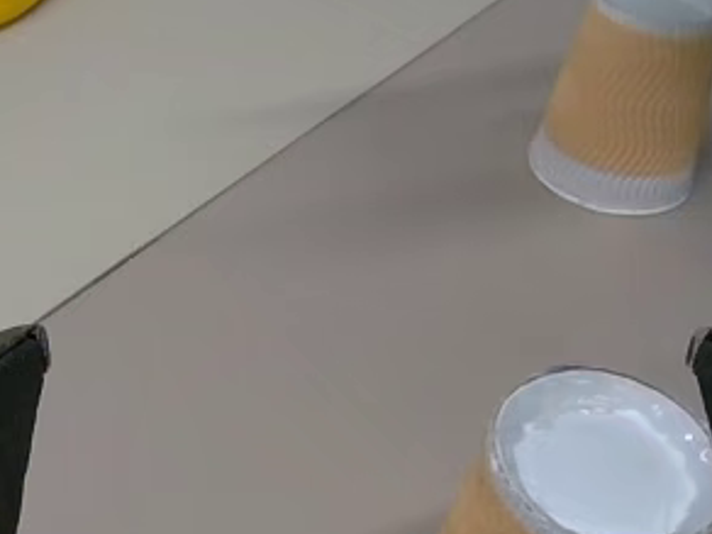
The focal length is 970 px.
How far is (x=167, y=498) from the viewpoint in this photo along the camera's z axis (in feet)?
0.945

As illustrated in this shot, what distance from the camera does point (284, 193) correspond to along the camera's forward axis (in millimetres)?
413

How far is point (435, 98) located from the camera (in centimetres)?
48.3

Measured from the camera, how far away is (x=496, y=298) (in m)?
0.371

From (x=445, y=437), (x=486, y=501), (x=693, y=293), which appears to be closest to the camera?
(x=486, y=501)

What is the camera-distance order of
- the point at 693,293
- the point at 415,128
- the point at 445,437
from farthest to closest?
the point at 415,128 > the point at 693,293 > the point at 445,437

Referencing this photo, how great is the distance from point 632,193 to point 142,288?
208 mm

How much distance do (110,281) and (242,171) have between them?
0.089m

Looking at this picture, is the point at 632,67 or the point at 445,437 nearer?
the point at 445,437

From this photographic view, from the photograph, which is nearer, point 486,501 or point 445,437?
point 486,501

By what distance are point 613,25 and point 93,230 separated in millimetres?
223

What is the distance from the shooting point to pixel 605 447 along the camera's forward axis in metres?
0.215

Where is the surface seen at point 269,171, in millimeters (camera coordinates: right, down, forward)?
(-38, -42, 425)

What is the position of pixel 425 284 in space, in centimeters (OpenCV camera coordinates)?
(2.6, 0.7, 37.4)

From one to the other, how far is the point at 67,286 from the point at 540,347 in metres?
0.177

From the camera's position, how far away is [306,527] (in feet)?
0.934

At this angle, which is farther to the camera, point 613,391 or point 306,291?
point 306,291

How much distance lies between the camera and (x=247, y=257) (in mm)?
380

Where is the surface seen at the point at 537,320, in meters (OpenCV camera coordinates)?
(0.067, 0.020, 0.363)

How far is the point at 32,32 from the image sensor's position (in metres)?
0.506

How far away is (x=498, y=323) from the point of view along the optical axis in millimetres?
361

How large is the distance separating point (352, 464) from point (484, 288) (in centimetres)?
10.3

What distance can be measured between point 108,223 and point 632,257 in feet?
0.698
